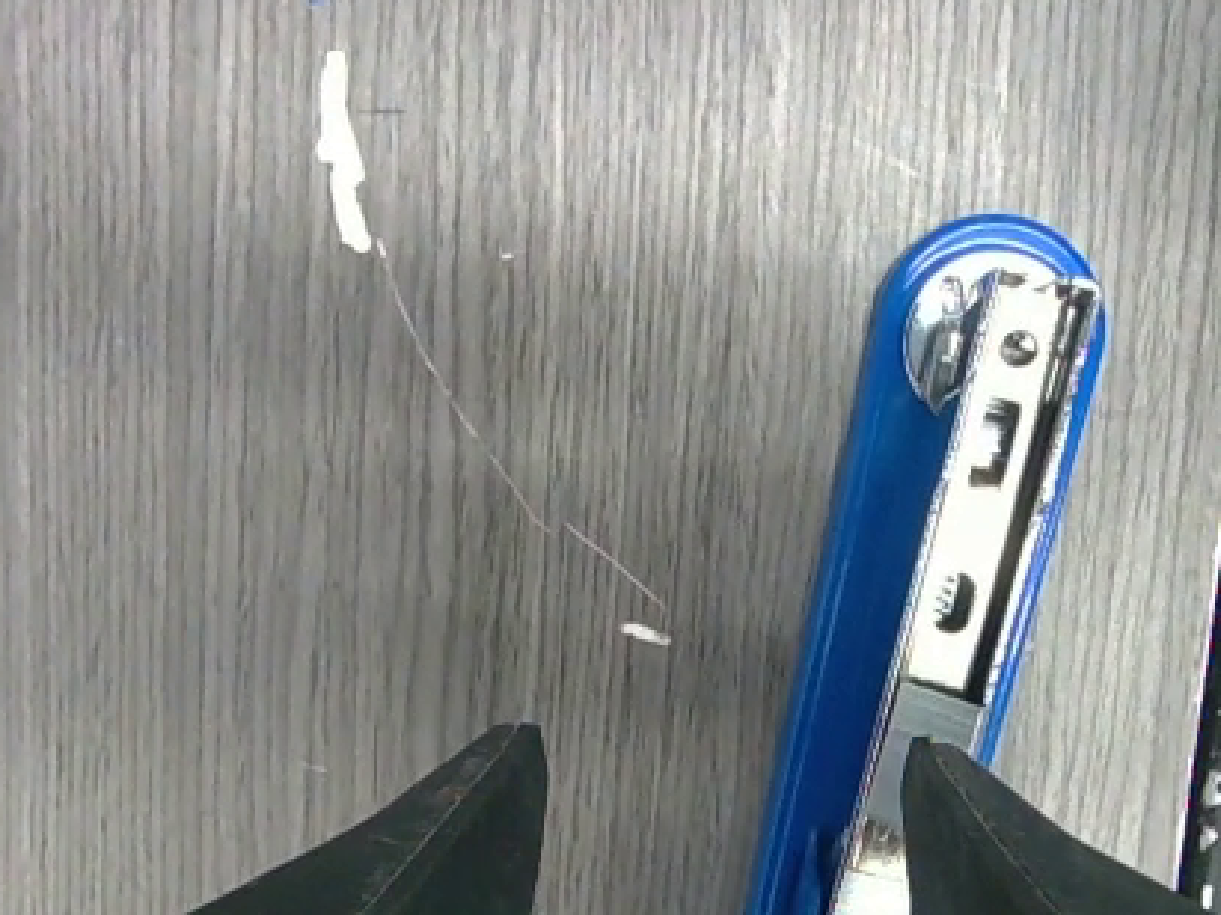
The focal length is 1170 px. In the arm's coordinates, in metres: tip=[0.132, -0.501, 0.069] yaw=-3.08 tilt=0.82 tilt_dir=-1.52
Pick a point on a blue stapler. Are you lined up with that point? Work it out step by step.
Blue stapler: pixel (987, 322)
Where the gripper would land if lowered straight down: (718, 706)
Gap right in the picture ≈ 0.038 m
Gap up in the picture ≈ 0.060 m
Picture right, in the arm's axes = (cos(yaw), sin(yaw)) = (cos(-3.08), sin(-3.08)) = (-0.998, -0.062)
Picture up, in the arm's axes = (-sin(yaw), cos(yaw)) = (0.062, -0.998)
Move = gap right × picture right + gap up × picture up = 0.038 × (-0.998, -0.062) + 0.060 × (0.062, -0.998) = (-0.034, -0.062) m
New position = tip + move = (0.132, -0.501) + (-0.034, -0.062) = (0.098, -0.563) m
Length of the move = √((-0.034)² + (-0.062)²) = 0.071 m
Lined up (within 0.02 m)? 0.071 ≥ 0.02, so no
